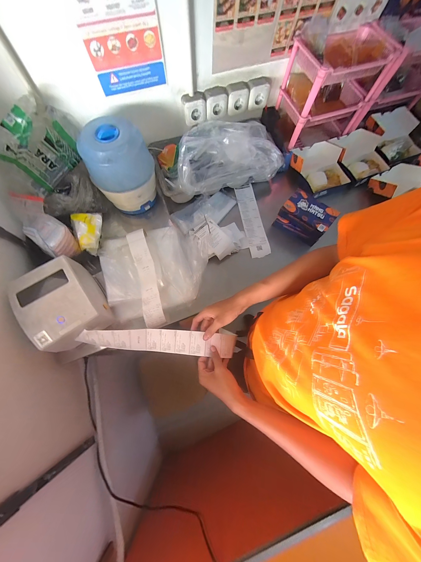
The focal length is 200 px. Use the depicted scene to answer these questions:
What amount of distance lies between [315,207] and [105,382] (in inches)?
48.40

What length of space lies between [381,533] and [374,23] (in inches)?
56.47

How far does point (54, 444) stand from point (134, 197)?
83.3 centimetres

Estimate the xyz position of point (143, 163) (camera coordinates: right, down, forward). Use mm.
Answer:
(-231, -406, 689)

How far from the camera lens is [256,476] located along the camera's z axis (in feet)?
3.117

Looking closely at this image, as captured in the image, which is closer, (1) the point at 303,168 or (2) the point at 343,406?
(2) the point at 343,406

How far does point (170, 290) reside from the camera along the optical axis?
686 mm

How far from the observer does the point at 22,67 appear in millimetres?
526

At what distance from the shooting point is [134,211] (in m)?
0.828

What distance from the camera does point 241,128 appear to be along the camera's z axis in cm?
74.1

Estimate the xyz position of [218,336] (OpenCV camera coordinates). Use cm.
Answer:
(2.3, 15.3, 55.0)

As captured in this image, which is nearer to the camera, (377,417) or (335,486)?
(377,417)

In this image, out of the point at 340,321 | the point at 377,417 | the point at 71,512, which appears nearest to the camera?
the point at 377,417

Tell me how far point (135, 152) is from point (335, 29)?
84.3cm

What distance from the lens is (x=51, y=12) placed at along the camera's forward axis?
1.588 feet

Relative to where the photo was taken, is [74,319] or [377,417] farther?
[74,319]

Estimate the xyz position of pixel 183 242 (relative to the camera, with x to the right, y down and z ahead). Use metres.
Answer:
(-0.107, -0.150, 0.775)

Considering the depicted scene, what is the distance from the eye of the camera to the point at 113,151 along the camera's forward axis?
0.582m

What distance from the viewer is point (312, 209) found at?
730 millimetres

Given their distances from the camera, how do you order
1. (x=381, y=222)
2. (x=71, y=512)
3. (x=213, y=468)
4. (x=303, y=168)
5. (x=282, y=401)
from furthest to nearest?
(x=213, y=468) > (x=303, y=168) > (x=71, y=512) > (x=282, y=401) > (x=381, y=222)

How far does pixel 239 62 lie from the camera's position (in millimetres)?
700

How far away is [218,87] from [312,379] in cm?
100.0

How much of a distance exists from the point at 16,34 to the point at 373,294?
3.412 feet
